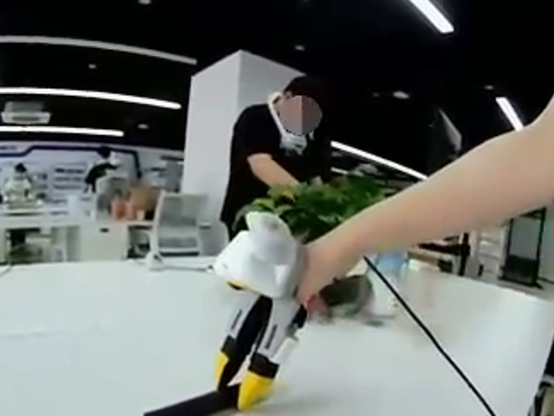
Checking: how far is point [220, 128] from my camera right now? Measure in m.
Around 3.473m.
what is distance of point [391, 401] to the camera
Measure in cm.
Approximately 39.3cm.
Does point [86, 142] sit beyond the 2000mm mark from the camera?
yes
